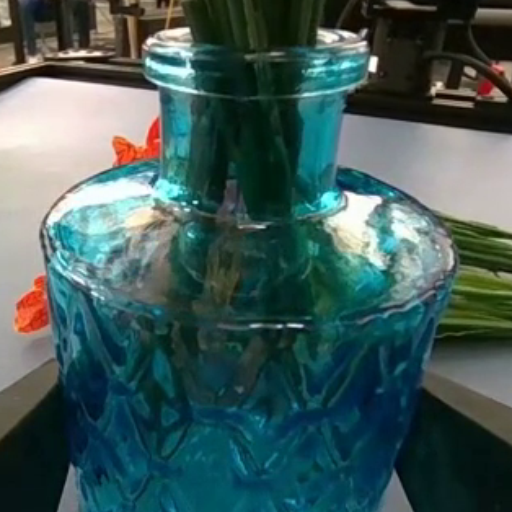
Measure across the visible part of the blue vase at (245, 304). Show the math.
Actual size ~ 5.9 cm
Edges: (51, 304), (444, 304)
Apparent size = 444 - 51 = 393 px
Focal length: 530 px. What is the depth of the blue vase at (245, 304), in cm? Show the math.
Distance = focal length * actual size / apparent size = 530 * 5.9 / 393 = 8.0 cm
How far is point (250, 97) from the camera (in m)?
0.070
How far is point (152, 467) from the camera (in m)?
0.084
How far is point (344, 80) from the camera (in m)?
0.072
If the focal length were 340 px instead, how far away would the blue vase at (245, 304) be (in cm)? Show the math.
Distance = focal length * actual size / apparent size = 340 * 5.9 / 393 = 5.1 cm
